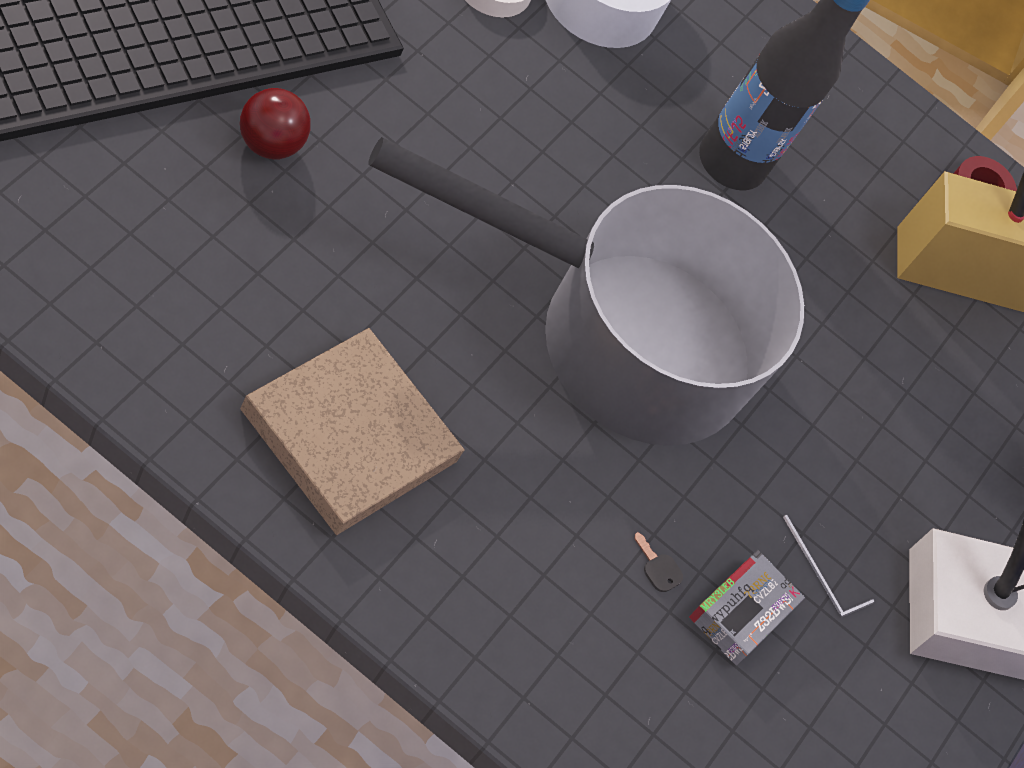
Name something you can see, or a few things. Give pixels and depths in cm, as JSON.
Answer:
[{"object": "hex key", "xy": [821, 577], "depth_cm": 160.8}]

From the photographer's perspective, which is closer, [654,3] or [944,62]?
[654,3]

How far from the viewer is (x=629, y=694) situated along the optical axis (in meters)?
1.516

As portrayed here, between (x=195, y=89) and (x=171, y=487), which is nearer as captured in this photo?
(x=171, y=487)

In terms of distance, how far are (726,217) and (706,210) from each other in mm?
16

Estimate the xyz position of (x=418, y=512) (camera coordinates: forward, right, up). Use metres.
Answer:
(1.533, -0.065, -0.090)

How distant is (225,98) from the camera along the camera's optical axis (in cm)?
165.2

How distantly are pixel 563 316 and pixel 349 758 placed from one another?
797 mm

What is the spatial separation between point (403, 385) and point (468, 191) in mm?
144

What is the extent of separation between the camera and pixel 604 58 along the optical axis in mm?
1790

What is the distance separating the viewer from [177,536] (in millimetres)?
2299

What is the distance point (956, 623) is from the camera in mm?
1579

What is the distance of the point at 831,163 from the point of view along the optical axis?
1813 millimetres

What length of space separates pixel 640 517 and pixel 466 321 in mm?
194

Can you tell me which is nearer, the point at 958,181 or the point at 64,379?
the point at 64,379

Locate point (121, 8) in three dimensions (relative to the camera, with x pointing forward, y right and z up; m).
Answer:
(1.641, -0.291, 0.280)

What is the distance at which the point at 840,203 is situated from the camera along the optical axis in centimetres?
179.4

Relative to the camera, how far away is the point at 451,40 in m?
1.749
